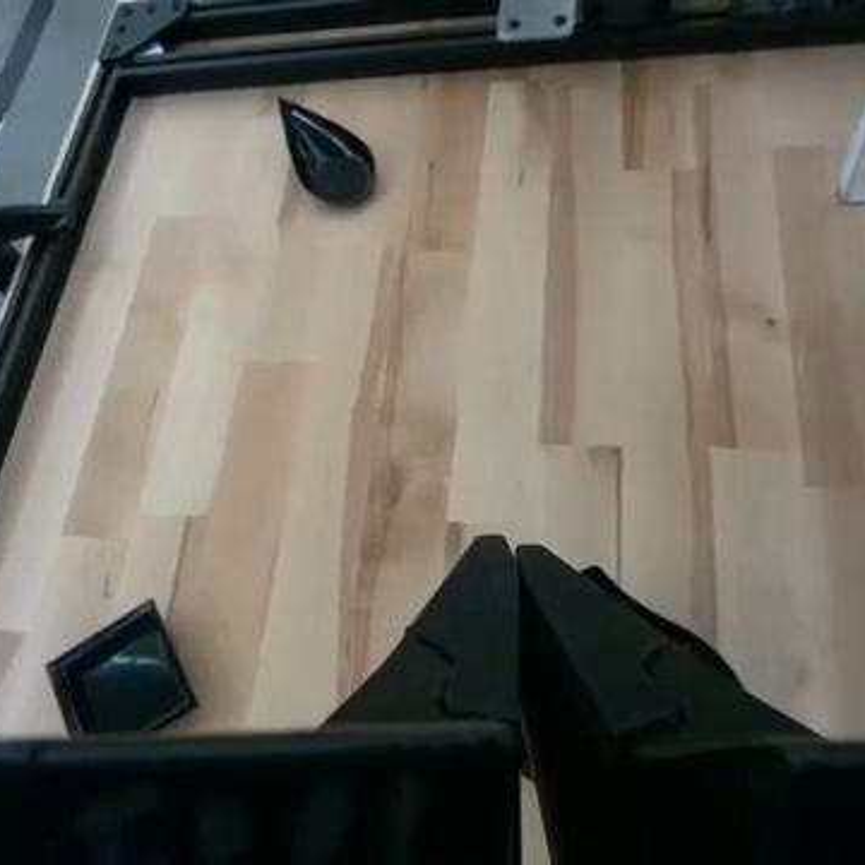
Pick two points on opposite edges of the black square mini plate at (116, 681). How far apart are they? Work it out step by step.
Actual span: about 5.9 cm
Opposite edges: (60, 703), (173, 656)
Span in pixels = sqrt((173 - 60)^2 + (703 - 656)^2) = 122 px
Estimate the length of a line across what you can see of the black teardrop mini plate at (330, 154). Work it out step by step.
Actual span: about 4.5 cm
Opposite edges: (303, 183), (338, 126)
Span in pixels = sqrt((338 - 303)^2 + (183 - 126)^2) = 67 px
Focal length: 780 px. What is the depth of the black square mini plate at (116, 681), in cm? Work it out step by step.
Depth = focal length * actual span / span in pixels = 780 * 5.9 / 122 = 37.7 cm
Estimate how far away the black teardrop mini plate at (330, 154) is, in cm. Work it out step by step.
Depth = focal length * actual span / span in pixels = 780 * 4.5 / 67 = 52.4 cm
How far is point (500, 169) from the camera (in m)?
0.490
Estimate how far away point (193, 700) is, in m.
0.374
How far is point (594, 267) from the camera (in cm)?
44.9
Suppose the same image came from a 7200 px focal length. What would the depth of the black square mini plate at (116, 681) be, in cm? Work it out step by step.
Depth = focal length * actual span / span in pixels = 7200 * 5.9 / 122 = 348.2 cm
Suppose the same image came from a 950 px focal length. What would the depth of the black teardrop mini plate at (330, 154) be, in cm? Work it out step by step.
Depth = focal length * actual span / span in pixels = 950 * 4.5 / 67 = 63.8 cm
